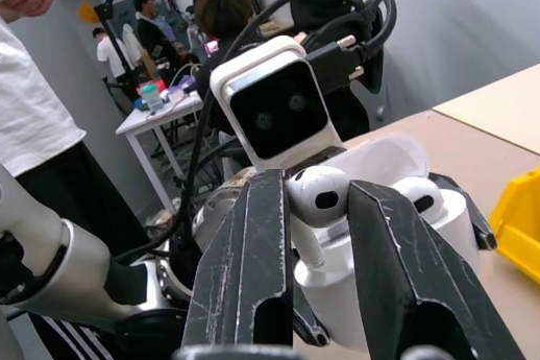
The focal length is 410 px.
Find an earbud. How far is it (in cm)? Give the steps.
Location: (319, 188)
Edge pixels: (317, 166), (317, 226)
Apparent size = 226 - 166 = 60 px
Real size ~ 1.5 cm
Distance from the camera = focal length * real size / apparent size = 410 * 1.5 / 60 = 10.2 cm
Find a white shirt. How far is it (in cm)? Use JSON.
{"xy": [14, 118], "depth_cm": 84.0}
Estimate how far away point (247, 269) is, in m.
0.063
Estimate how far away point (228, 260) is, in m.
0.065
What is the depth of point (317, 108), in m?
0.194
